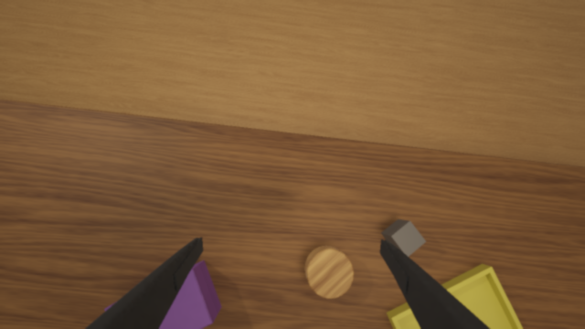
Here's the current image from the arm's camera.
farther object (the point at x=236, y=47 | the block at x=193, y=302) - The point at x=236, y=47
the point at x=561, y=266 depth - 30 cm
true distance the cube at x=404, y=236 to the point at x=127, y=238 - 31 cm
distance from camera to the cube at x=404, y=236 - 26 cm
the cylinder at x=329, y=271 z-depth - 26 cm
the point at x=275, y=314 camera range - 27 cm
